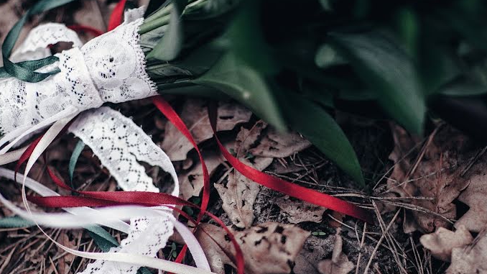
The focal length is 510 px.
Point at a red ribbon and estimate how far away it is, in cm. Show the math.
Position in the image: (284, 184)
Opposite edges: (212, 134), (370, 221)
Size in pixels = √((370 − 212)² + (221 − 134)²) = 180 px
Actual size ≈ 11.6 cm
Depth = focal length × actual size ÷ size in pixels = 510 × 11.6 ÷ 180 = 32.9 cm
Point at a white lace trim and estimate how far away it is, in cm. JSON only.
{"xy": [98, 273], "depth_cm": 33.3}
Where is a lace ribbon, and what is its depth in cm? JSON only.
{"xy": [75, 75], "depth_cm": 34.1}
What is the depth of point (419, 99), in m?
0.258
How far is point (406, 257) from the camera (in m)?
0.324
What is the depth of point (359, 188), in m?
0.341
